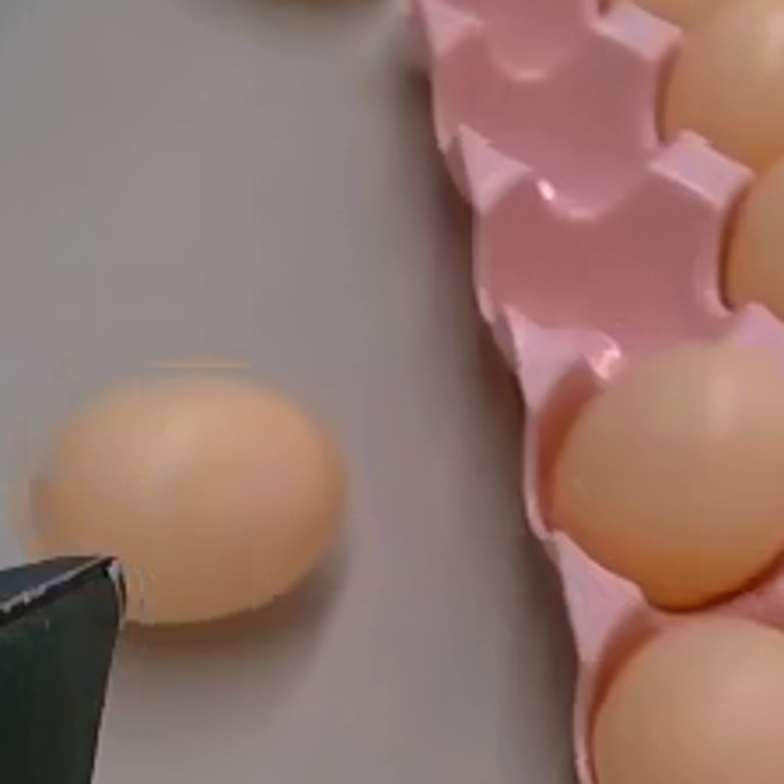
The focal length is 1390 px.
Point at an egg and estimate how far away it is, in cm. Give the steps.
Pixel: (190, 481)
Opposite edges: (29, 498), (344, 498)
Apparent size = 344 - 29 = 315 px
Real size ≈ 4.8 cm
Distance from the camera = focal length * real size / apparent size = 1390 * 4.8 / 315 = 21.2 cm
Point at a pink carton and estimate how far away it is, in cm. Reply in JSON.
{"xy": [603, 218], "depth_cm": 27.1}
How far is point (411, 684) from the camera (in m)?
0.230
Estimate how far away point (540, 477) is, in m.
0.234
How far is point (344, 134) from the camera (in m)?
0.308
